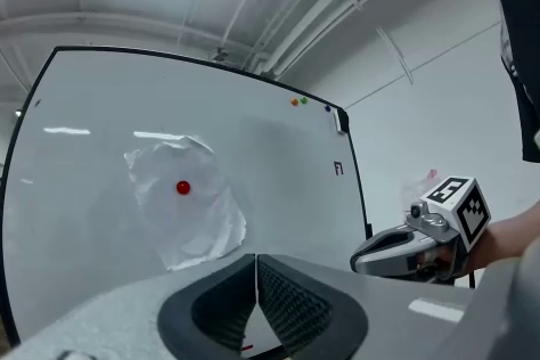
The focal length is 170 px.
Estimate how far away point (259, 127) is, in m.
0.532
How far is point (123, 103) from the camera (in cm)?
36.3
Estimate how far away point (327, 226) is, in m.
0.555
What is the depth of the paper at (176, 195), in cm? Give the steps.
Real size ≈ 21.4 cm
Edge pixels: (139, 207), (226, 180)
Apparent size = √((226 - 139)² + (207 - 180)²) = 91 px
Depth = focal length × real size / apparent size = 170 × 21.4 / 91 = 40.0 cm
